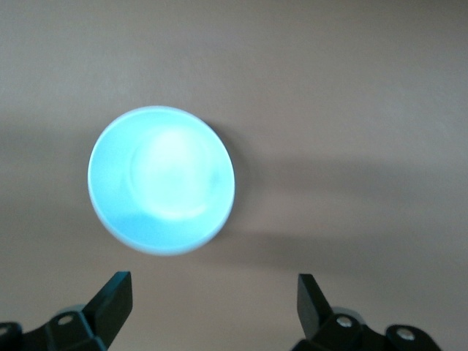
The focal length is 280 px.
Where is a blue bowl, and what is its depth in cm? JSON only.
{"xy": [161, 186], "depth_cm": 27.0}
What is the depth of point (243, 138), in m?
0.263
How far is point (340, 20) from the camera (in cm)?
24.3
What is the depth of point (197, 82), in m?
0.255
